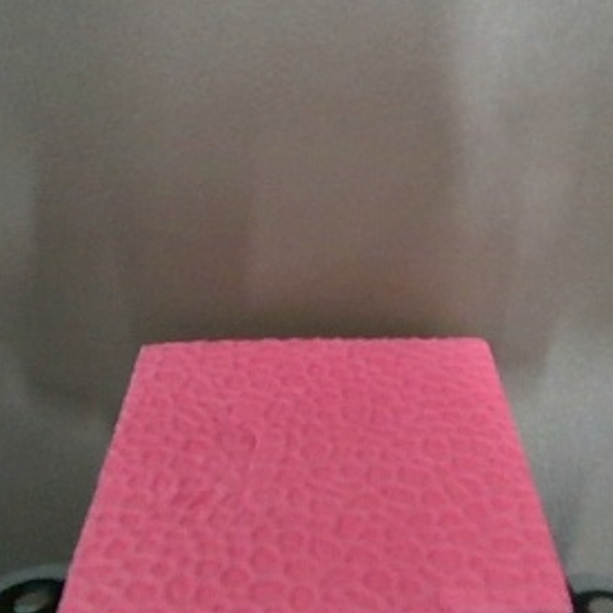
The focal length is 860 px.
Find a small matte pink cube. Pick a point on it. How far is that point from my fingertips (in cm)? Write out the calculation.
Where the fingertips would meet: pixel (323, 554), depth ≈ 16.4 cm
Small matte pink cube: pixel (314, 569), depth ≈ 10.7 cm
Forward = object depth - fingertip depth = 10.7 - 16.4 = -5.7 cm
Right of the fingertips ≈ 0.2 cm
Down from the fingertips ≈ -2.0 cm
Total distance = √(forward² + right² + down²) = √((-5.7)² + 0.2² + (-2.0)²) = 6.0 cm
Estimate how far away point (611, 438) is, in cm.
16.5
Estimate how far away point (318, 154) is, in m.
0.142
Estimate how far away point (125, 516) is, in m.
0.113
